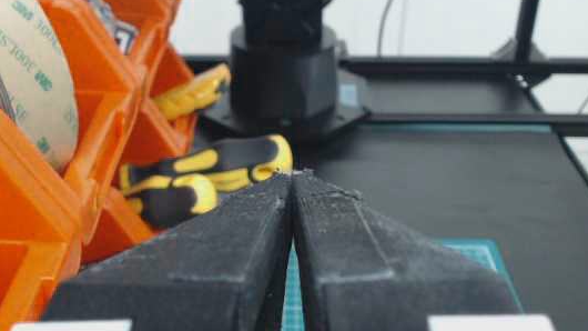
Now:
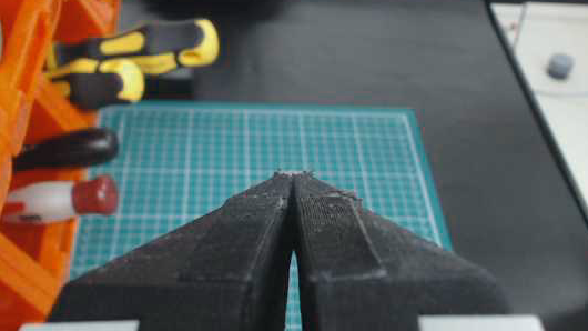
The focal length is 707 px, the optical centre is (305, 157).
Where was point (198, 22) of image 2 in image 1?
[271, 138]
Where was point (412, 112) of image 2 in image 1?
[493, 244]
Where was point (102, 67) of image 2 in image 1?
[175, 182]
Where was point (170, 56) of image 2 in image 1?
[243, 172]
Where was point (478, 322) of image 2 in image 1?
on the gripper
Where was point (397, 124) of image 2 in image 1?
[479, 257]
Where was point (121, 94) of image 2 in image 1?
[193, 208]
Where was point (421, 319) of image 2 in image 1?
on the gripper
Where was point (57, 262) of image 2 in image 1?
out of view
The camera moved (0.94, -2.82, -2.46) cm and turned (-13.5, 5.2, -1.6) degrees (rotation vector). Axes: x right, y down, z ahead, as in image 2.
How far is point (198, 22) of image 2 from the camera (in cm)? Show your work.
Match in image 1: (271, 138)
Lens distortion: small
Corrected for the turn = (271, 138) rotated by (13.5, -5.2, 1.6) degrees = (207, -36)
Shift in y = -36 - 22 = -58 px
Pixels from centre = -36 - 157 = -193 px
Depth = (focal length · move down - pixels from centre · move ahead) / shift = (707 · (-2.82) - (-193) · (-2.46)) / (-58) = (-1993.74 - 474.78) / (-58) = -2468.52 / (-58) = 42.6 cm
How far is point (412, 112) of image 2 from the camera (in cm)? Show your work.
Match in image 1: (493, 244)
Lens distortion: small
Corrected for the turn = (493, 244) rotated by (13.5, -5.2, 1.6) degrees = (425, 81)
Shift in y = 81 - 112 = -31 px
Pixels from centre = 81 - 157 = -76 px
Depth = (focal length · move down - pixels from centre · move ahead) / shift = (707 · (-2.82) - (-76) · (-2.46)) / (-31) = (-1993.74 - 186.96) / (-31) = -2180.7 / (-31) = 70.3 cm
